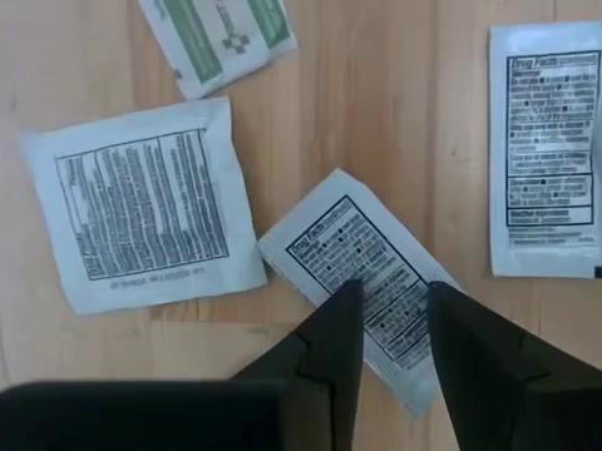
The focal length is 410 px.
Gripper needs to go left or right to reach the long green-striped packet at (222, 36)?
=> Left.
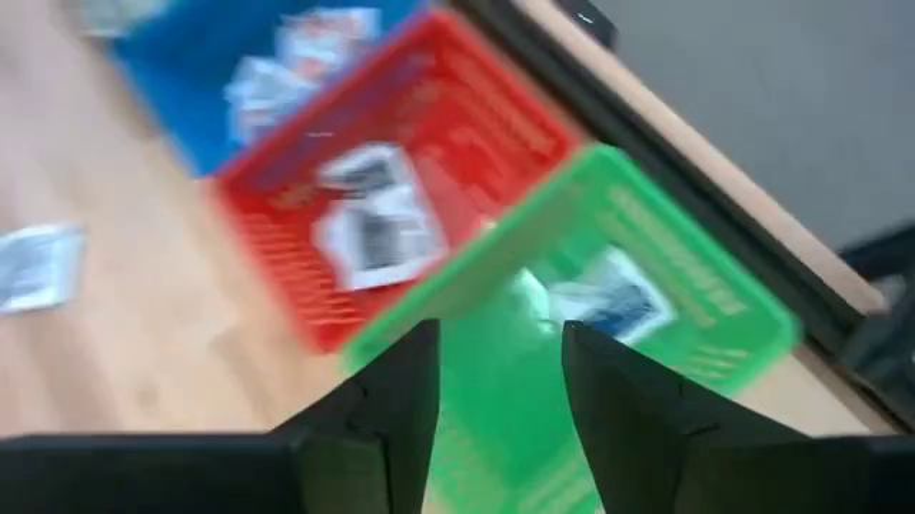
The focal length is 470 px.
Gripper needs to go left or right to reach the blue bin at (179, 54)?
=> Left.
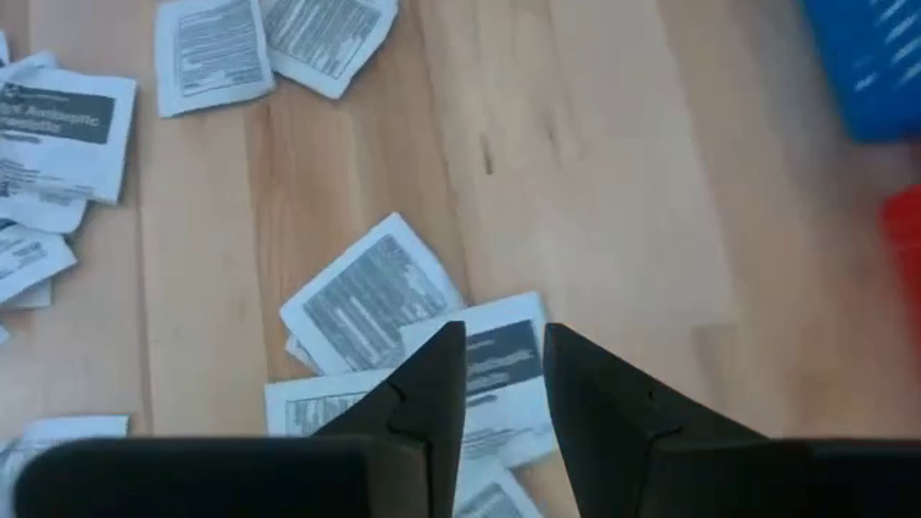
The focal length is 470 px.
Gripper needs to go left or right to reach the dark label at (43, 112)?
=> Left.
